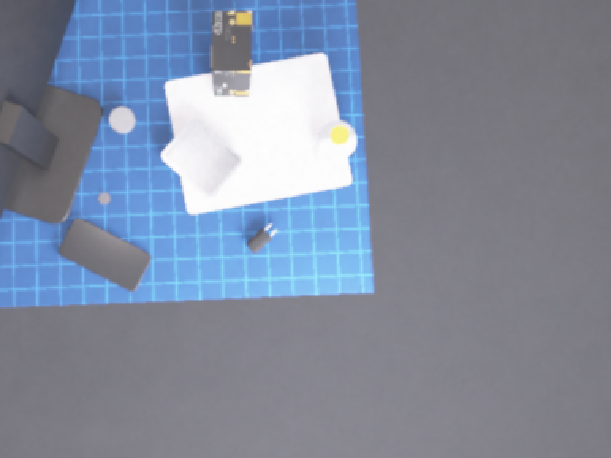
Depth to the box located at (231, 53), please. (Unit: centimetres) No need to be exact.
Roughly 132 centimeters.
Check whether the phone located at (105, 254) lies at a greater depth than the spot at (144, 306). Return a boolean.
false
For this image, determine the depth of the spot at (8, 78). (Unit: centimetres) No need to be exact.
About 118 centimeters.
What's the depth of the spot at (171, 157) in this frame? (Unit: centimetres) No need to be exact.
The camera is 148 centimeters from the spot at (171, 157).
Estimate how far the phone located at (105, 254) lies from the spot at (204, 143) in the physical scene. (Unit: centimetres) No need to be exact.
roughly 24 centimeters
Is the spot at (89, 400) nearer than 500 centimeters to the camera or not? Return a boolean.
true
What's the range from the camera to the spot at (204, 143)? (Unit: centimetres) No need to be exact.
It's roughly 148 centimeters from the lens.
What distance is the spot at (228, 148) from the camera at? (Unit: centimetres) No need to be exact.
The depth is 147 centimeters.
